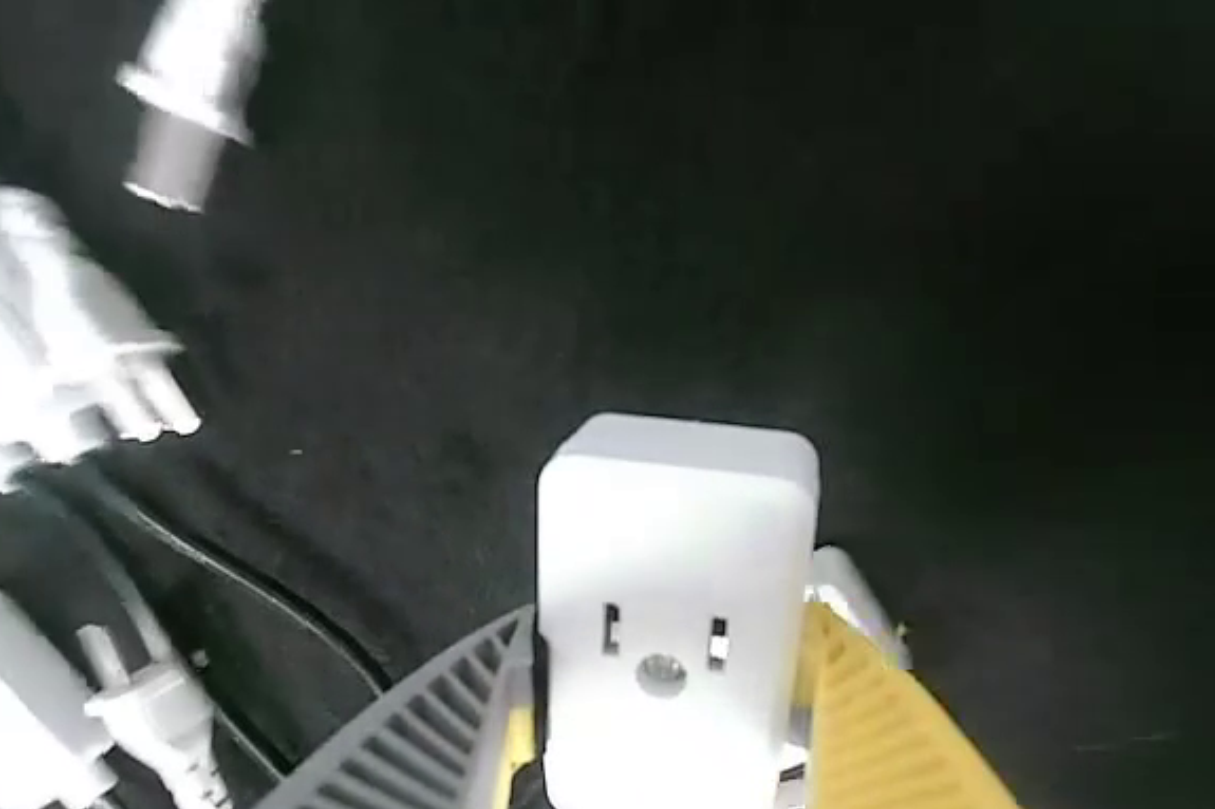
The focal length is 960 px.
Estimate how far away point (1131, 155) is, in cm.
15.3
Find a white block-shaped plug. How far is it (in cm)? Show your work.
Location: (675, 527)
Opposite edges: (541, 633), (795, 659)
Apparent span = sqrt((795 - 541)^2 + (659 - 633)^2) = 255 px
Physical span ≈ 3.2 cm
Distance = focal length * physical span / apparent span = 960 * 3.2 / 255 = 12.0 cm
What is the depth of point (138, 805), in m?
0.241
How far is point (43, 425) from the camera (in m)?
0.192
